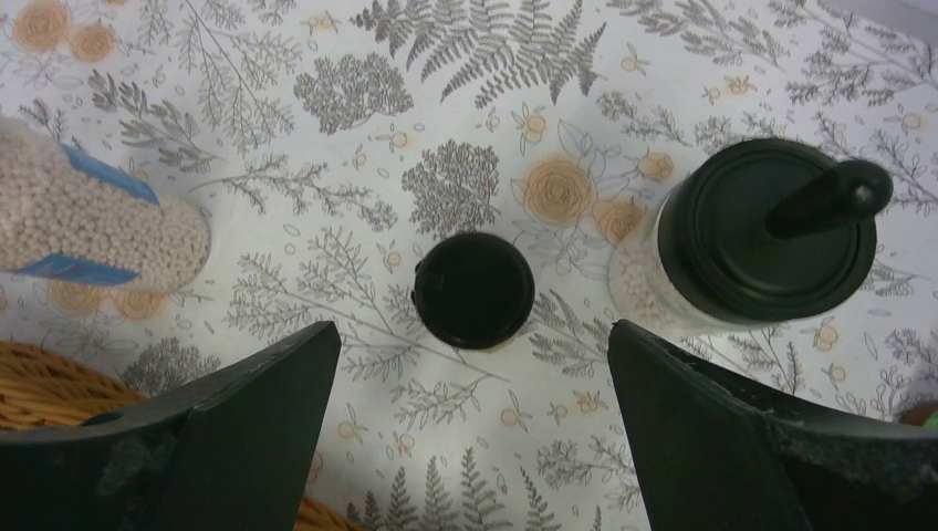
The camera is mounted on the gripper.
<question>hand lined up w/ the knobbed lid located at (767, 229) to within 4 cm? Write 1 for yes and 0 for no.</question>
<answer>0</answer>
<question>How far laterally do the gripper fingers have to travel to be aligned with the basket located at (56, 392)? [centimetres] Round it.</question>
<answer>19 cm to the left.</answer>
